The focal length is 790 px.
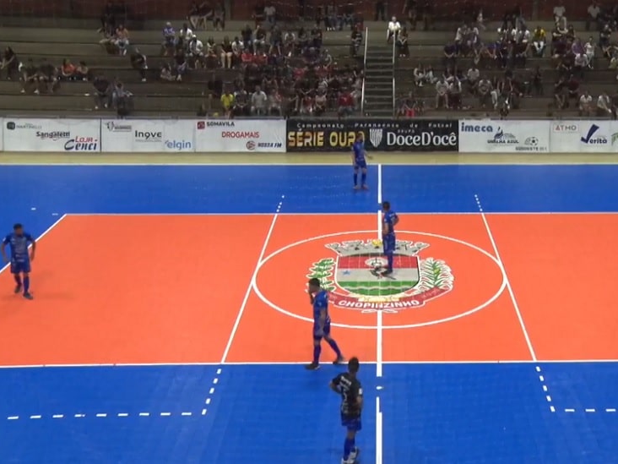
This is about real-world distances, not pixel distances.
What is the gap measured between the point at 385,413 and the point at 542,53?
1264 inches

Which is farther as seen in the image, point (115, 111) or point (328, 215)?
point (115, 111)

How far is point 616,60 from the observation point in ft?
128

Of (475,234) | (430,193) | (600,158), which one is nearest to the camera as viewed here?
(475,234)

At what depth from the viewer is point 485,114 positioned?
3702 cm

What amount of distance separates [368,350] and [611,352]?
14.1ft

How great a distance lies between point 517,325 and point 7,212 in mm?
16219

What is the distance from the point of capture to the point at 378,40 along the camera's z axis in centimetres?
4202

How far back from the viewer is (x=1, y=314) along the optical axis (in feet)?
53.3

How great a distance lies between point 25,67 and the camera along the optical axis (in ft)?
131

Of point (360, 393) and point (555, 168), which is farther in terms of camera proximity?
point (555, 168)

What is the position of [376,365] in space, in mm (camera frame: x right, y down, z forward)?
(1160, 2304, 13603)

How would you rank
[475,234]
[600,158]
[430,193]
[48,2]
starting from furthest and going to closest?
1. [48,2]
2. [600,158]
3. [430,193]
4. [475,234]

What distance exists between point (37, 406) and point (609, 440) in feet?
28.2

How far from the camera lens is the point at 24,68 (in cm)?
3978

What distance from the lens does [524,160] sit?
3304 cm

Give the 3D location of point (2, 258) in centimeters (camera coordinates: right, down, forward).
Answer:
(-701, 60, 1815)

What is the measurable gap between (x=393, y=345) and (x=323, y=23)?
31.5 m

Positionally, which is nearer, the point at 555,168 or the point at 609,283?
the point at 609,283

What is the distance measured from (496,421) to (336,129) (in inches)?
982

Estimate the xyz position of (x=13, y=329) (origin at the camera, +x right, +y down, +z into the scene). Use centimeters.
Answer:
(-576, 190, 1547)

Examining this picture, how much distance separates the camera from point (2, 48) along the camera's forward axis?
40926 mm

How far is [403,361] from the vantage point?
13.8 meters
